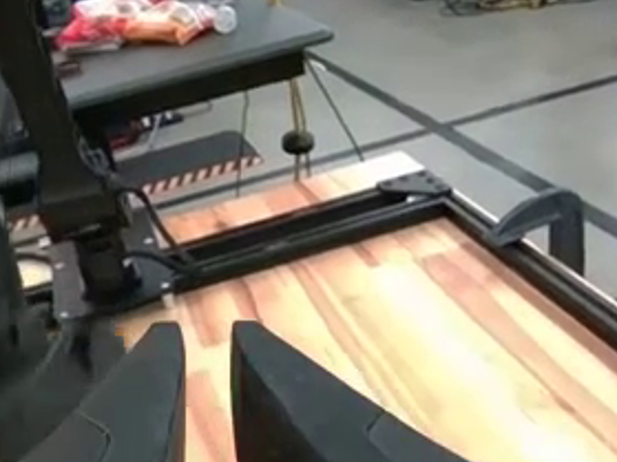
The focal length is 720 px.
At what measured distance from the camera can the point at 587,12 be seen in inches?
175.20

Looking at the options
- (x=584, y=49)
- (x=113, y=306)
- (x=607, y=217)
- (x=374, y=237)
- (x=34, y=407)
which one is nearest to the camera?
(x=34, y=407)

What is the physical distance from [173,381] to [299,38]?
39.70 inches

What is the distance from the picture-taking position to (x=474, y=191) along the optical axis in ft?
9.103

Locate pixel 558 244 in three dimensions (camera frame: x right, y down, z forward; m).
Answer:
(0.233, 0.013, 0.758)

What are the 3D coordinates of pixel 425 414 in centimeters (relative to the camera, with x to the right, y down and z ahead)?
(8.3, 13.7, 56.7)

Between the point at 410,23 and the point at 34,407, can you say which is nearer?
the point at 34,407

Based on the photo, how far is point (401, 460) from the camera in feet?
0.223

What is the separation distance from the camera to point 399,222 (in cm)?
81.3

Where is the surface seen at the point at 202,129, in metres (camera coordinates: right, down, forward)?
(-0.536, -0.509, 3.555)

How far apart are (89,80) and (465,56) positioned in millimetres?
3404

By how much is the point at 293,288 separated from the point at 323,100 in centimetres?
323.0

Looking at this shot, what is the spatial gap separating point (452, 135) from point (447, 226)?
250.2 cm

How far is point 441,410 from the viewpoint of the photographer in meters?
0.571

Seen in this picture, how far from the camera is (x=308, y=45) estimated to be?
1.056 metres

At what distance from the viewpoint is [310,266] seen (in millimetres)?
771

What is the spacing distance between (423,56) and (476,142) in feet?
4.128

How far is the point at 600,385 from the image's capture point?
1.898ft

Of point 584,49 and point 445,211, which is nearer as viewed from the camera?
point 445,211

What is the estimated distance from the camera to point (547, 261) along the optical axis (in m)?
0.700

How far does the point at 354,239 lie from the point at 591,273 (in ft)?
5.347

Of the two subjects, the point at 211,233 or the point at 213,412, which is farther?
the point at 211,233

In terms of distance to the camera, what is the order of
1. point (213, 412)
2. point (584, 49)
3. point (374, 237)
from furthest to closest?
point (584, 49), point (374, 237), point (213, 412)
